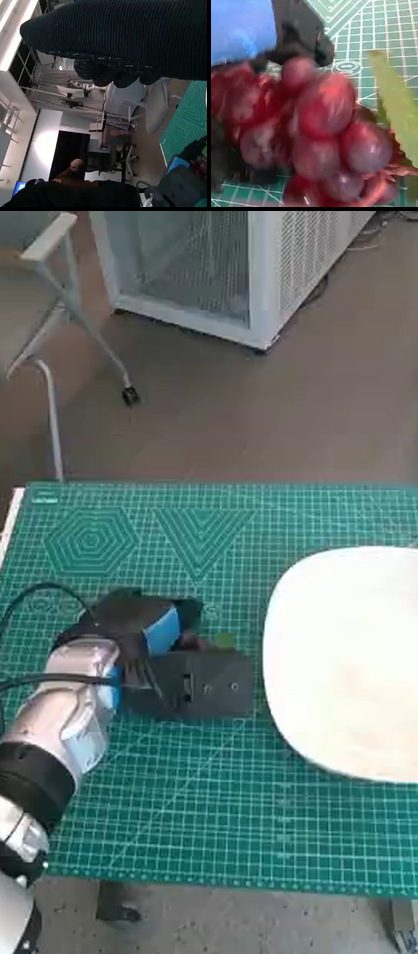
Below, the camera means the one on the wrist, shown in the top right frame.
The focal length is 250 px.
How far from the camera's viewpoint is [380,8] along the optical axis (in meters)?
0.232

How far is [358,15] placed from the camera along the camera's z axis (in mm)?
230

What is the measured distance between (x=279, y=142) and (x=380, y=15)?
17.0cm

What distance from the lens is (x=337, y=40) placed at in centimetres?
21.0

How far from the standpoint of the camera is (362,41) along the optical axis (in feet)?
0.671

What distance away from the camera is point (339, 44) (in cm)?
20.6

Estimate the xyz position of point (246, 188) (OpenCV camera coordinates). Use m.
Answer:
(-0.038, 0.048, 0.131)

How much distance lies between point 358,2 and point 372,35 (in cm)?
5.8

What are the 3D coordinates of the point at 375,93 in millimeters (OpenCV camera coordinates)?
(39, -6, 166)

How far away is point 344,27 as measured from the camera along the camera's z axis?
0.728 feet

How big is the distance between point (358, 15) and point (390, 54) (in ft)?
0.202

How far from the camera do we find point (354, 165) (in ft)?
0.281

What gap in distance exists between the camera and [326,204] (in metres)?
0.086

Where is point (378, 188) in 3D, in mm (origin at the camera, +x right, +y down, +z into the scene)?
(25, 33, 100)

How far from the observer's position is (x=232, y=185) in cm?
13.3
